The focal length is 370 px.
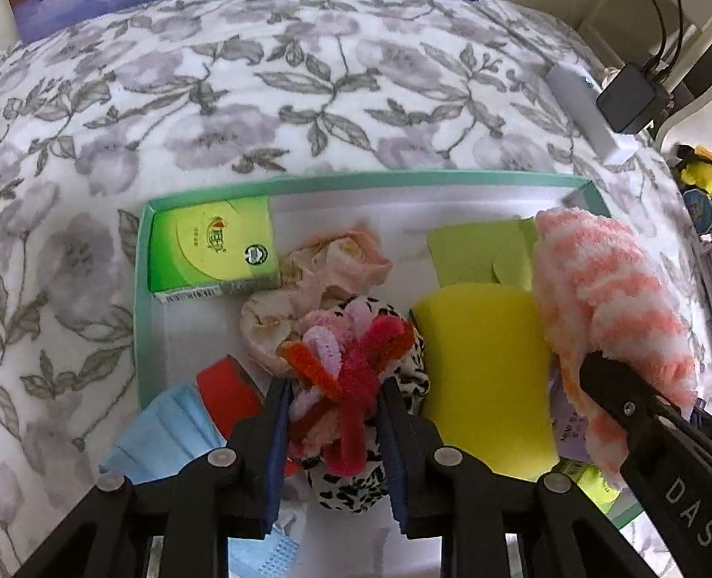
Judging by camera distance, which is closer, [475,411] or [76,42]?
[475,411]

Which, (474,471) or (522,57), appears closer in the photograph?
(474,471)

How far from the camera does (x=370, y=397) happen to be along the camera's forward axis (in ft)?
0.36

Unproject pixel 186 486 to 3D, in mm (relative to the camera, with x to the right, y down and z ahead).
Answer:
(-34, 41, 62)

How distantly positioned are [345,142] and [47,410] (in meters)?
0.25

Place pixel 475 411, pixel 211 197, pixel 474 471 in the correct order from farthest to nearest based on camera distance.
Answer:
1. pixel 211 197
2. pixel 475 411
3. pixel 474 471

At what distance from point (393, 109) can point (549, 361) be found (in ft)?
0.66

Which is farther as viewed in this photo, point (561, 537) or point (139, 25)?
point (139, 25)

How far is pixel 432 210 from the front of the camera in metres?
0.22

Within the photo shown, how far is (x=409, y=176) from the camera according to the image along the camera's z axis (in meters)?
0.20

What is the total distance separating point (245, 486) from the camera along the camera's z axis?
6.9 centimetres

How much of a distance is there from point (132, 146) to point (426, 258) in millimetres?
212

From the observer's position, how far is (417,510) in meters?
0.07

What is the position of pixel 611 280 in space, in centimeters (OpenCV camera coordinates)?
(10.3, -0.4, 12.1)

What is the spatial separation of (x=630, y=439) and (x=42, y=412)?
28.5 cm

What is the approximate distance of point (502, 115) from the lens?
10.62 inches

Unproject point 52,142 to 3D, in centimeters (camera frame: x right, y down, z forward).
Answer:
(-23.7, -11.9, 20.0)

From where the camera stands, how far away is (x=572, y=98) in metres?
0.28

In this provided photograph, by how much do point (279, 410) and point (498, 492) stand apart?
6.2 centimetres

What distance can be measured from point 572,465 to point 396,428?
5.89 inches

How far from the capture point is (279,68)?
249 mm

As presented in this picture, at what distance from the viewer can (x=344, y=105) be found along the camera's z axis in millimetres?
244

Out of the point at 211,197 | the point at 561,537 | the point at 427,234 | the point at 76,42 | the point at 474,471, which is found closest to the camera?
the point at 561,537
